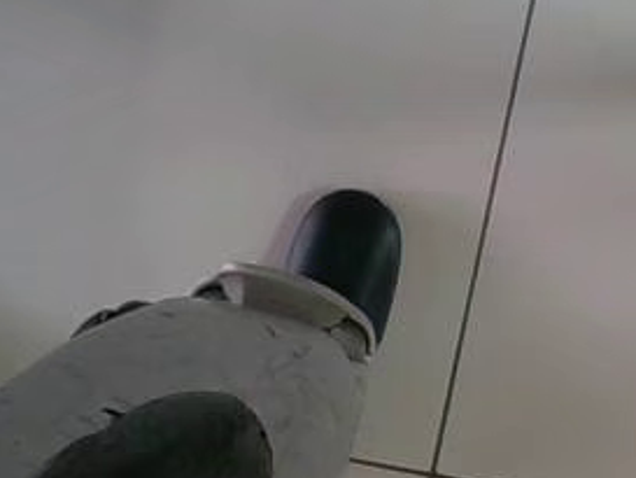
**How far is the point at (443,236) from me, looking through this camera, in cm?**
60.1 cm

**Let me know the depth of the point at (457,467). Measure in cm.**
61.0 cm

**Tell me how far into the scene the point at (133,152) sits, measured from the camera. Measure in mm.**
618 mm

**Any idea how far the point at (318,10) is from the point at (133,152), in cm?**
14.4 cm

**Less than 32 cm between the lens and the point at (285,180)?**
No

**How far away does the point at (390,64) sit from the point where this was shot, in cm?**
59.8 cm

